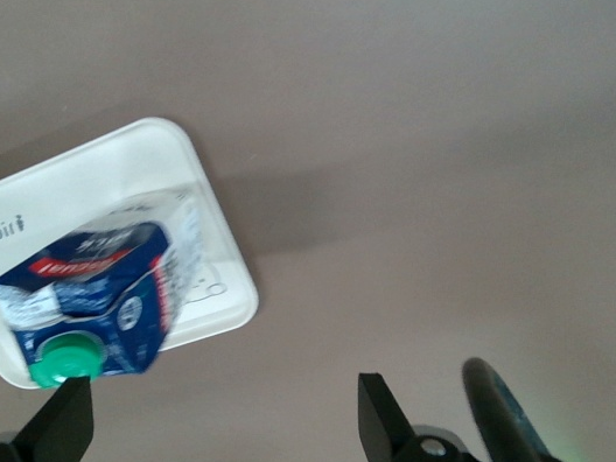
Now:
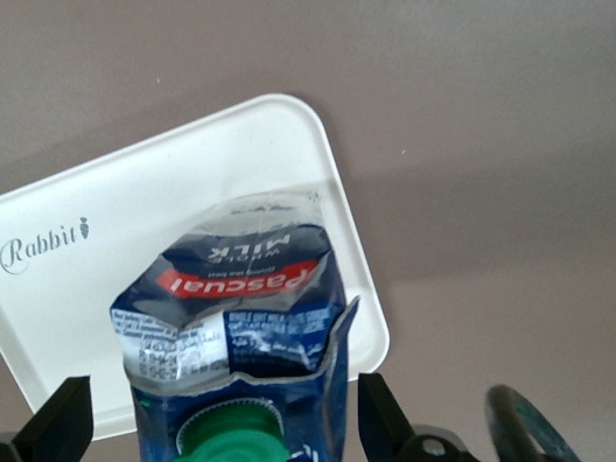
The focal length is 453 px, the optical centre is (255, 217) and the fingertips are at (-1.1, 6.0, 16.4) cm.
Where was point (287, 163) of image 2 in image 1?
[167, 169]
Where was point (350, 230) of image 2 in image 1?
[216, 217]
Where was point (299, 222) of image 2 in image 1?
[144, 220]
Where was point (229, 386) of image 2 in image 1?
[58, 323]
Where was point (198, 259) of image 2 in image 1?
[70, 249]
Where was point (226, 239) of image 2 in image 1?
[96, 234]
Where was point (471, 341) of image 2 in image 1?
[323, 295]
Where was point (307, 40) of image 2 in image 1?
[173, 76]
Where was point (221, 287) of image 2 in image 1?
[73, 268]
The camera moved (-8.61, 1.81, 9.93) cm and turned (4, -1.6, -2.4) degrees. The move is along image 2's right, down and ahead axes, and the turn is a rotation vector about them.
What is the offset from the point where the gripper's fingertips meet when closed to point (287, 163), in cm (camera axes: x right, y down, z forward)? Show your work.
In image 1: (167, 169)
Lens distortion: small
Corrected for the turn = (167, 169) rotated by (-4, 1.6, 2.4) degrees = (182, 198)
Parallax in x = 182 − 287 = -105 px
Pixels from centre = 182 − 255 = -73 px
Depth = (focal length × move right − pixels from centre × move ahead) ÷ parallax = (453 × (-8.61) − (-73) × 9.93) ÷ (-105) = (-3900.33 − (-724.89)) ÷ (-105) = -3175.44 ÷ (-105) = 30.2 cm
Right of the camera = (x − centre x) × depth ÷ focal length = (287 − 255) × 30.2 ÷ 453 = 2.1 cm
Down from the camera = (y − centre y) × depth ÷ focal length = (163 − 217) × 30.2 ÷ 453 = -3.6 cm
Offset = (right, down, depth) − fingertips = (2.1, -3.6, 30.2) − (-1.1, 6.0, 16.4) = (3.2, -9.6, 13.8) cm
Between the fingers? no
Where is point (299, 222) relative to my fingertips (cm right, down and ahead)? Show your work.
In image 1: (144, 220)
Lens distortion: small
Corrected for the turn = (144, 220) rotated by (-4, 1.6, 2.4) degrees = (156, 247)
Parallax in x = 156 − 299 = -143 px
Pixels from centre = 156 − 255 = -99 px
Depth = (focal length × move right − pixels from centre × move ahead) ÷ parallax = (453 × (-8.61) − (-99) × 9.93) ÷ (-143) = (-3900.33 − (-983.07)) ÷ (-143) = -2917.26 ÷ (-143) = 20.4 cm
Right of the camera = (x − centre x) × depth ÷ focal length = (299 − 255) × 20.4 ÷ 453 = 2.0 cm
Down from the camera = (y − centre y) × depth ÷ focal length = (222 − 217) × 20.4 ÷ 453 = 0.2 cm
Offset = (right, down, depth) − fingertips = (2.0, 0.2, 20.4) − (-1.1, 6.0, 16.4) = (3.1, -5.8, 4.0) cm
Between the fingers? no
